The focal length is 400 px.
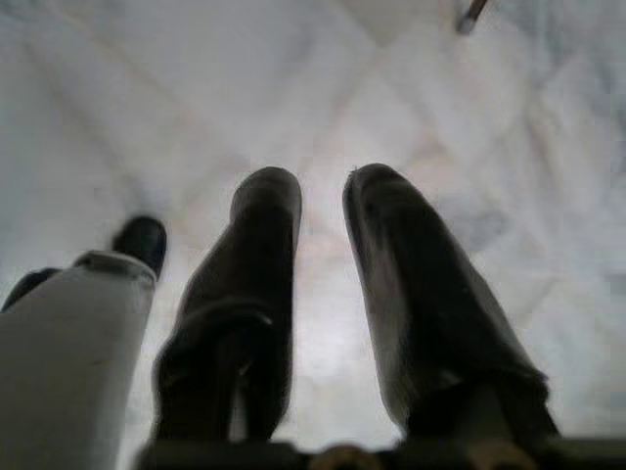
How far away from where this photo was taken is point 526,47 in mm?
736

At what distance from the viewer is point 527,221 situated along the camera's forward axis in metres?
0.762

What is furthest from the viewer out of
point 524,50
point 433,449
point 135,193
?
point 524,50

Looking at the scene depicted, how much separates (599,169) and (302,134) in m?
0.617

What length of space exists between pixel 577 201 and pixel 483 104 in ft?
0.932

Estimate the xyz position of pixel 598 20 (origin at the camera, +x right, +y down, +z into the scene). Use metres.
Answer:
(0.560, -0.396, 0.765)

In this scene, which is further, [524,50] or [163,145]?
[524,50]

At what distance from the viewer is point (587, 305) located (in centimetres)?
81.7

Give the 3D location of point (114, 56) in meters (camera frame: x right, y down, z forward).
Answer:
(-0.262, -0.231, 0.542)

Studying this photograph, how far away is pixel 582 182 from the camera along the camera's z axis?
782mm

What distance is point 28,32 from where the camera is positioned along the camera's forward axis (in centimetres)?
51.9

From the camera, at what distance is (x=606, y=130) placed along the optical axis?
0.785m

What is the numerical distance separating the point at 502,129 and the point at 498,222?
0.567ft

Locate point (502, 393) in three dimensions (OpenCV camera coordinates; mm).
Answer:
(31, 26, 62)

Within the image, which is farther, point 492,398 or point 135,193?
point 135,193

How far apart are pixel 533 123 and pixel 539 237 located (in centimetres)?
21.8

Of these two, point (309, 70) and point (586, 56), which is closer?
point (309, 70)

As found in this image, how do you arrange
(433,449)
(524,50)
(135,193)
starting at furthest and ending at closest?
(524,50)
(135,193)
(433,449)

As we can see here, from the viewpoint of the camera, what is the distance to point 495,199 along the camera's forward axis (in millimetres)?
741

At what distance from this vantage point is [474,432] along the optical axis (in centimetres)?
6.4

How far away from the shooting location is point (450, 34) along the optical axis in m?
0.673

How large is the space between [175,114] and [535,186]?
66.0 cm

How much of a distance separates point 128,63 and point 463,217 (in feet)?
1.955
